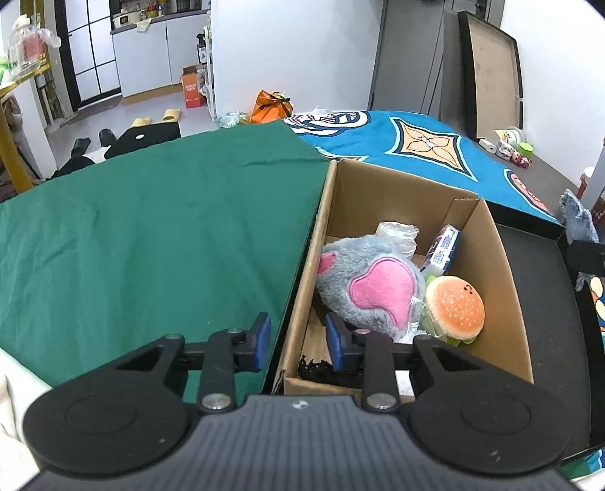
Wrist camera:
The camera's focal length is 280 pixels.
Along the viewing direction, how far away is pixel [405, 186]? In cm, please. 23.8cm.
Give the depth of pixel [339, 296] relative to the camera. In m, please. 0.189m.
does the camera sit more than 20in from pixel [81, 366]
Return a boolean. False
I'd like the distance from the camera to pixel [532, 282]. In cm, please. 26.9cm.
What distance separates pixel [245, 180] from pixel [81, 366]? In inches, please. 12.6in.
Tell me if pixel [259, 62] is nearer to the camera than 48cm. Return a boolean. False
